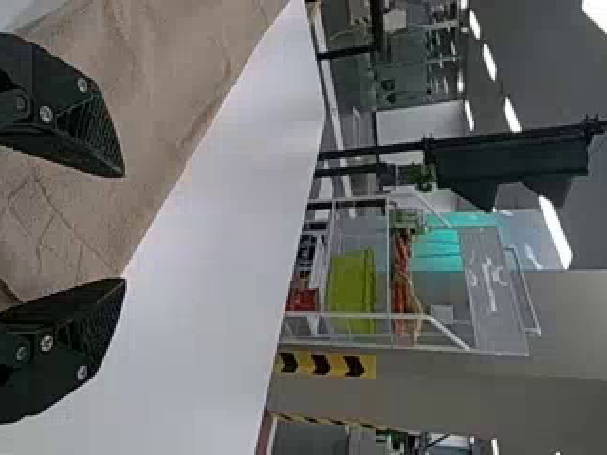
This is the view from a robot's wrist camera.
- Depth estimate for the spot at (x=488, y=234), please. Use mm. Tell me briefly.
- Somewhere near 2169 mm.
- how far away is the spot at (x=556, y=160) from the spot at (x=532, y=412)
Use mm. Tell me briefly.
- I'd say 1338 mm.
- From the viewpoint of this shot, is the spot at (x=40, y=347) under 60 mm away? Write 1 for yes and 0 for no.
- 0
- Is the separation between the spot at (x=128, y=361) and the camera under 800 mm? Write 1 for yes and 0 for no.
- 1
